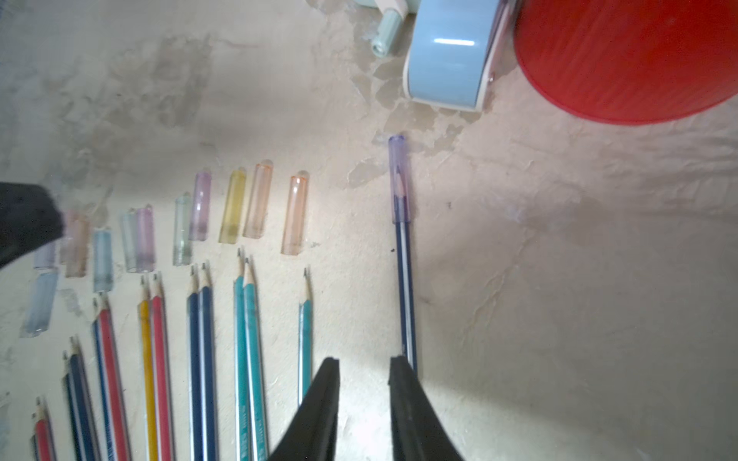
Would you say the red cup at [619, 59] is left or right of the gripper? Right
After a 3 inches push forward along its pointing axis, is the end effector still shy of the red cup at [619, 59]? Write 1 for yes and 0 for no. 0
